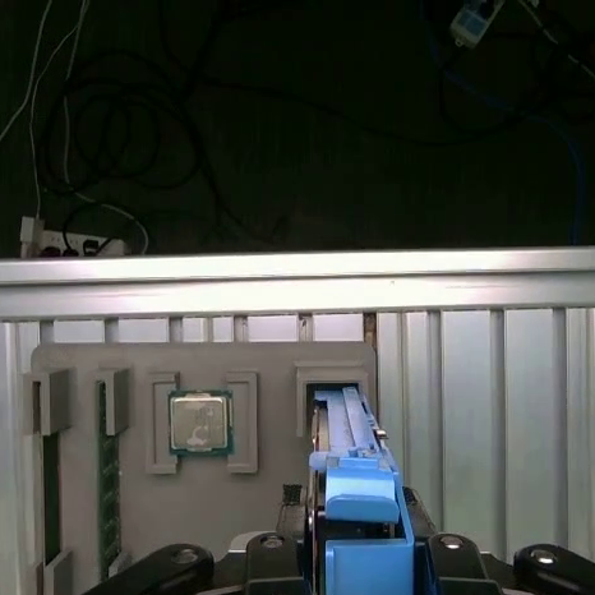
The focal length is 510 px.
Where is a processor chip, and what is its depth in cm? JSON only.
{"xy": [199, 414], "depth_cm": 29.2}
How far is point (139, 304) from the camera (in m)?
0.311
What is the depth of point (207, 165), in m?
1.136
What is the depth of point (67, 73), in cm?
113.7
